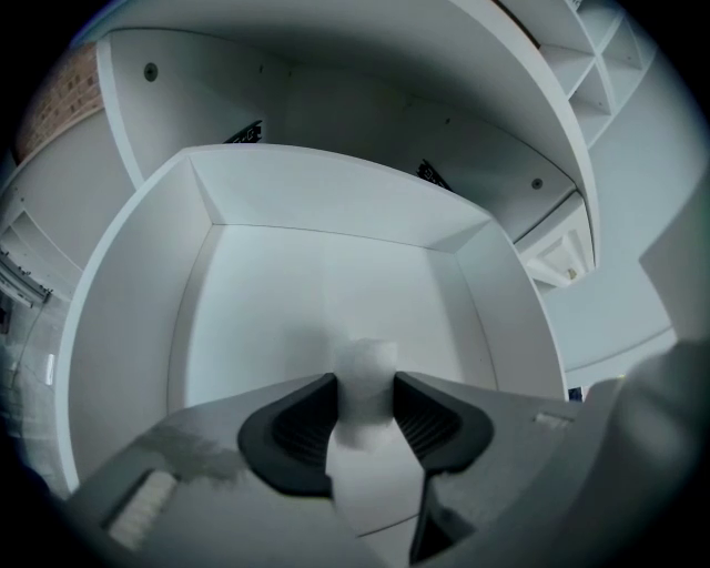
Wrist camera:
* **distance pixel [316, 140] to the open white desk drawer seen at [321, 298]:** 0.325 meters
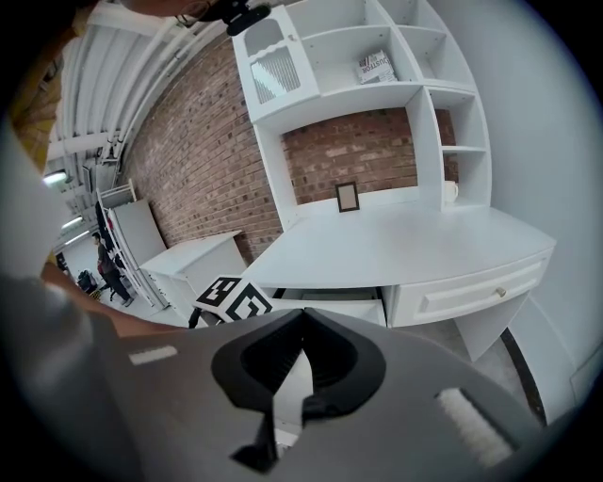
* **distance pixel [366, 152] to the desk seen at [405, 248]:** 0.625 meters
